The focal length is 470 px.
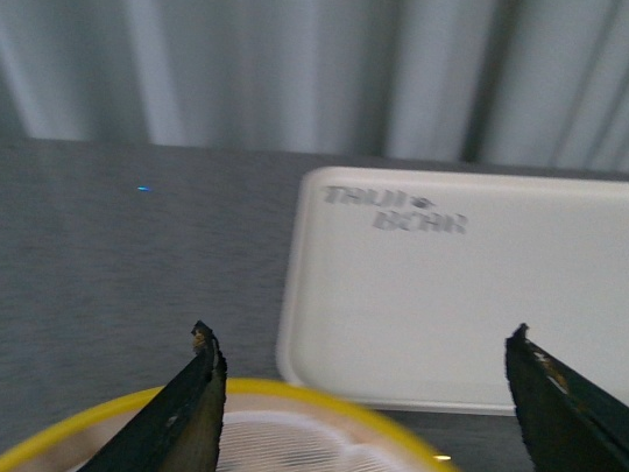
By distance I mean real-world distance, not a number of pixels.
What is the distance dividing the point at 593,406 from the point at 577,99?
471 millimetres

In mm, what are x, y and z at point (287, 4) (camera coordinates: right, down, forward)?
(-25, -215, 439)

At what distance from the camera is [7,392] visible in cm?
25.8

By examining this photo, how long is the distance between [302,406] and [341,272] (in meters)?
0.175

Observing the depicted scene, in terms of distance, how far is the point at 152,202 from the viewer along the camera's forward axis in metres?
0.440

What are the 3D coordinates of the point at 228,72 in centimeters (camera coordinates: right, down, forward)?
(-9.0, -17.1, 49.5)

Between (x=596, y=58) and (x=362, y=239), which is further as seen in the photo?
(x=596, y=58)

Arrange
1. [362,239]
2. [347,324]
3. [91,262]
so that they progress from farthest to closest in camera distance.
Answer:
[362,239], [91,262], [347,324]

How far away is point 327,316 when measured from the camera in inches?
12.59

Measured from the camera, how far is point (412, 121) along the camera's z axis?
497 mm

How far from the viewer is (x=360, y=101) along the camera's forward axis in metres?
0.501

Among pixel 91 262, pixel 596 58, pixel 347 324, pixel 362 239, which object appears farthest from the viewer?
pixel 596 58

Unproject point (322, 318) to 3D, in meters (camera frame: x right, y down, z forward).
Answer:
(0.005, 0.057, 0.318)

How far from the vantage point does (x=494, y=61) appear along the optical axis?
470mm

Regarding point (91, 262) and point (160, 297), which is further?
point (91, 262)

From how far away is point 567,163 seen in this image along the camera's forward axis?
20.02 inches

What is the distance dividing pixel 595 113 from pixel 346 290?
332 millimetres

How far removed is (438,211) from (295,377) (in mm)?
244

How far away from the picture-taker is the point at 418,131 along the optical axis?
1.640 ft

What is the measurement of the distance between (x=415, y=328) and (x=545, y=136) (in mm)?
299

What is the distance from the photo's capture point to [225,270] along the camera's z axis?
1.172 ft

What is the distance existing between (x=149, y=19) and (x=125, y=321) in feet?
1.005

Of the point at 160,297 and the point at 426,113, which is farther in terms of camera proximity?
the point at 426,113
